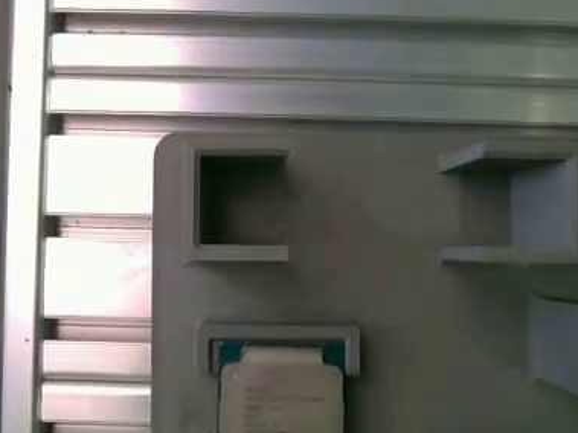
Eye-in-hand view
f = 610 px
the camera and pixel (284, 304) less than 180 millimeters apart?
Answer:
No.
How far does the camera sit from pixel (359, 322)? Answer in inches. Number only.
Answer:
9.1
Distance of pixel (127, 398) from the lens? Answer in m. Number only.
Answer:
0.227
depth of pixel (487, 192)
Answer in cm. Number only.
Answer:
23.7
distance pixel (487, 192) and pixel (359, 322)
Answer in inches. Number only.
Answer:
2.7
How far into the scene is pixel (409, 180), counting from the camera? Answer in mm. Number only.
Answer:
234
